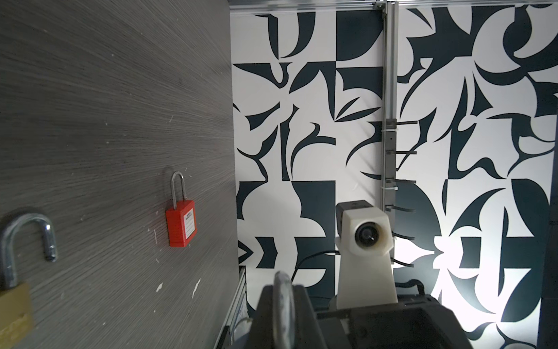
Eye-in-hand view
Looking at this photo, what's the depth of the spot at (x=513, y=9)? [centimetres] Around 61.6 cm.
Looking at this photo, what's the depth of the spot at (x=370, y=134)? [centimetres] Around 67.3 cm.
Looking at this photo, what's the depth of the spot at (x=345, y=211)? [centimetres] Around 18.6 cm.
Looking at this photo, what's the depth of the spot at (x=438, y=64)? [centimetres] Around 64.1 cm.
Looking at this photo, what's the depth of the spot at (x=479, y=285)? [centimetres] Around 70.5 cm.
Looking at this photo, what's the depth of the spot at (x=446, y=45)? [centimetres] Around 63.5 cm.
